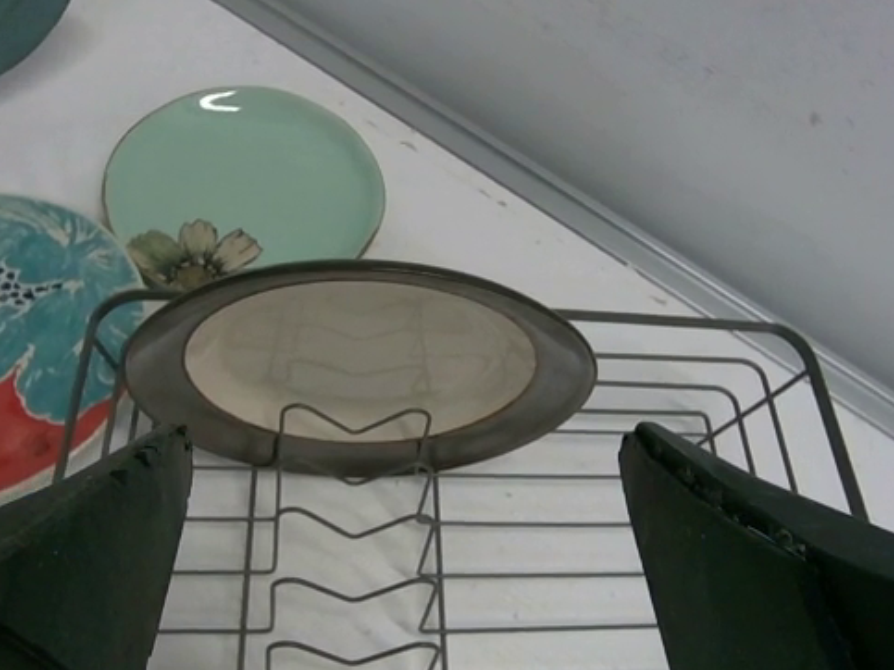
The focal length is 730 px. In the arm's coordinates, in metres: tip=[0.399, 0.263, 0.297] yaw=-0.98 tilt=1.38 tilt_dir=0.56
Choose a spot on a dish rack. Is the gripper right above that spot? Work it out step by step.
Dish rack: pixel (419, 617)
Where the gripper would land: (329, 642)
Error right in the picture ~ 0.051 m
Error up in the picture ~ 0.013 m
Picture right, in the arm's axes = (cos(yaw), sin(yaw)) = (cos(-0.98), sin(-0.98)) = (0.557, -0.830)
Picture up, in the arm's axes = (-sin(yaw), cos(yaw)) = (0.830, 0.557)
Move = error right * picture right + error up * picture up = 0.051 * (0.557, -0.830) + 0.013 * (0.830, 0.557) = (0.039, -0.035) m
New position = tip + move = (0.399, 0.263) + (0.039, -0.035) = (0.438, 0.228) m
Distance to move = sqrt(0.039**2 + (-0.035)**2) = 0.052 m
Lined up (within 0.02 m)? 0.052 >= 0.02, so no
